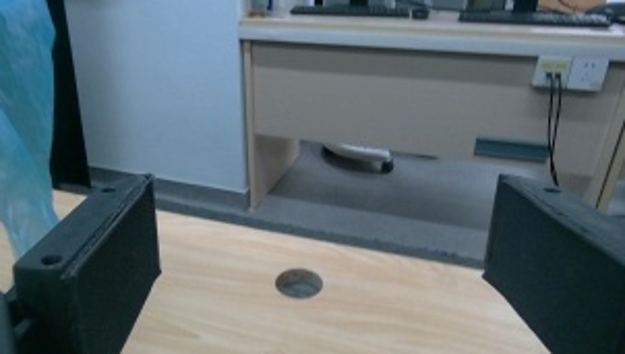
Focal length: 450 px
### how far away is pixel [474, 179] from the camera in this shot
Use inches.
Roughly 81.5 in

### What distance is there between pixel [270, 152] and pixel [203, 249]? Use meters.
Roughly 1.365 m

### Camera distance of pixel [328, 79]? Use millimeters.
Roughly 1506 mm

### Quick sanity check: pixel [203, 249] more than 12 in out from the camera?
Yes

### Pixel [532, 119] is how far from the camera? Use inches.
Roughly 53.8 in

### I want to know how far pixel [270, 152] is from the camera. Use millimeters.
Roughly 1874 mm

